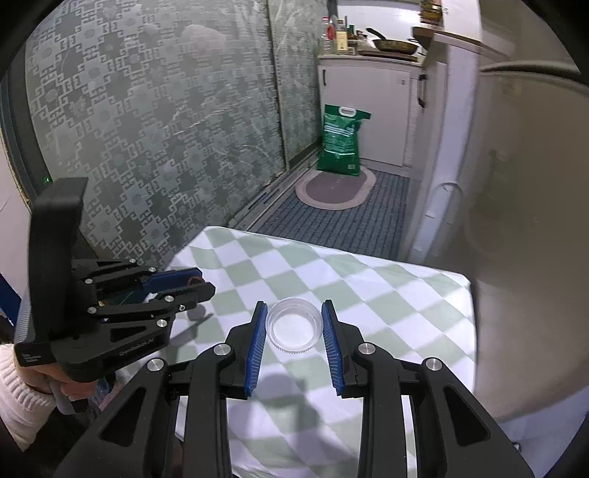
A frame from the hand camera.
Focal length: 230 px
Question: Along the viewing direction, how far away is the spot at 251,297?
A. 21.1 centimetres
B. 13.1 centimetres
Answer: A

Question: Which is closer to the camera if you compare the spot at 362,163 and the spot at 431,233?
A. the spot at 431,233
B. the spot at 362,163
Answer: A

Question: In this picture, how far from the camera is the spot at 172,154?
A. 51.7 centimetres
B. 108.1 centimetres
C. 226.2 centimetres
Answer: A

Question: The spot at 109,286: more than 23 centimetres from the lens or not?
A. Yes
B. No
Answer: B

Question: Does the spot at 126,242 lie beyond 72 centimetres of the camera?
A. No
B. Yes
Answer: A

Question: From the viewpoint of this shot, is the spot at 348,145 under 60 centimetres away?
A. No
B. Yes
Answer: A

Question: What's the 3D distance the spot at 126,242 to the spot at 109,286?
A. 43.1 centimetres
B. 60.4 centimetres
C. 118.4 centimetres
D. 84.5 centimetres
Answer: A

